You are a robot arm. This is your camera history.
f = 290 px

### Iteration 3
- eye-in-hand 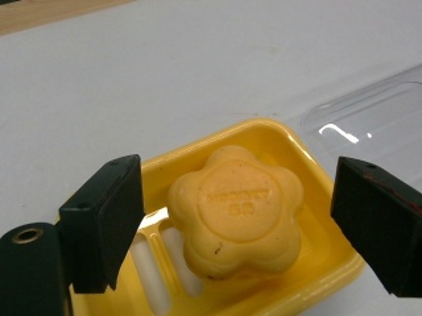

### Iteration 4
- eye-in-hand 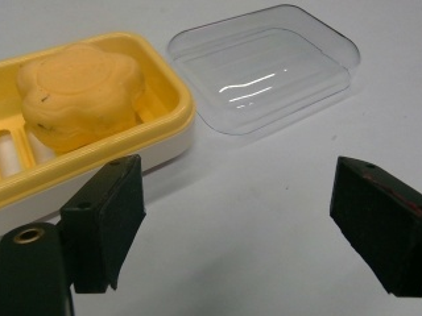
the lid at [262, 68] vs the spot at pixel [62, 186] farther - The lid at [262, 68]
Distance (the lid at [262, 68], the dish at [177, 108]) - 4.4 inches
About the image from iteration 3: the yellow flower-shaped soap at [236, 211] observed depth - 4.8 inches
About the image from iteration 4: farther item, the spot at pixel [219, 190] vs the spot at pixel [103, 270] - The spot at pixel [219, 190]
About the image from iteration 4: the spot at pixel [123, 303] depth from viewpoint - 4.8 inches
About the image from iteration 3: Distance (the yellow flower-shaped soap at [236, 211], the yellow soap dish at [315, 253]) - 2.0 inches
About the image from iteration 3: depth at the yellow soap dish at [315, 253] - 5.5 inches
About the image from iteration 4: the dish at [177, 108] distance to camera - 5.7 inches
